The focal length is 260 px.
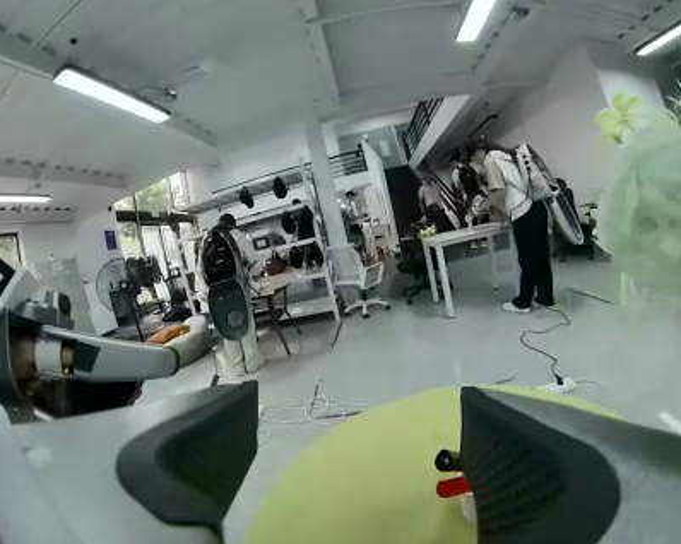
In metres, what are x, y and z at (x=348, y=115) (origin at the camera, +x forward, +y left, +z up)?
(3.152, -0.088, 2.109)

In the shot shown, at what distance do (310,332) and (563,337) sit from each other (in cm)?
234.5

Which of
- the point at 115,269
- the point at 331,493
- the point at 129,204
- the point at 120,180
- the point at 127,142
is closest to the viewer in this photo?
the point at 331,493

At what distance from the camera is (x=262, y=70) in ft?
7.211

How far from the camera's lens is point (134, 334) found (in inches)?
149.17

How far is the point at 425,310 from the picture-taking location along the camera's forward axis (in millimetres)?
2630

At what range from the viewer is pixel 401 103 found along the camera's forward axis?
3061 mm

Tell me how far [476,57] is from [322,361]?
12.632ft

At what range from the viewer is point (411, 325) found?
7.730 ft

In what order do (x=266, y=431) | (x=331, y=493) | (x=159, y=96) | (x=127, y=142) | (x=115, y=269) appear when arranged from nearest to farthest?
(x=331, y=493)
(x=266, y=431)
(x=159, y=96)
(x=127, y=142)
(x=115, y=269)

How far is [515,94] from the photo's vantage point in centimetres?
329.2

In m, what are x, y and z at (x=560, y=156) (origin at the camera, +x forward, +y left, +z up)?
(2.850, -3.206, 1.677)

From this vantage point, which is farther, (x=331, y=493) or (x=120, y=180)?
(x=120, y=180)

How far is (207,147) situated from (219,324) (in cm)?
266.2

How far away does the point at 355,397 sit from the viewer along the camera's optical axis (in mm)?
1496

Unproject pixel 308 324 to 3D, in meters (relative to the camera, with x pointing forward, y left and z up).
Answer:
(3.180, 0.395, -0.648)

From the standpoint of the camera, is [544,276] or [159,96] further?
[159,96]

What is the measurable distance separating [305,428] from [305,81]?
130.34 inches

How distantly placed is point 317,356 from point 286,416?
77.6cm

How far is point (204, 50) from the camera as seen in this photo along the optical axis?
1.675 metres

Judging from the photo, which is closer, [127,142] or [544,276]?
[544,276]

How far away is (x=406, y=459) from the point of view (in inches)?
11.85

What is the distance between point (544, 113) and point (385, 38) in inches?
108.85
